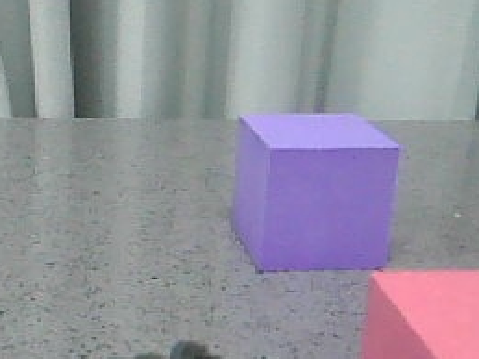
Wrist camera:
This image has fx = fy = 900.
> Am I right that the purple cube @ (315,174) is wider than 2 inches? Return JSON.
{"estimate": true}
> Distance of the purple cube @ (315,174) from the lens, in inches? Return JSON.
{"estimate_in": 15.8}
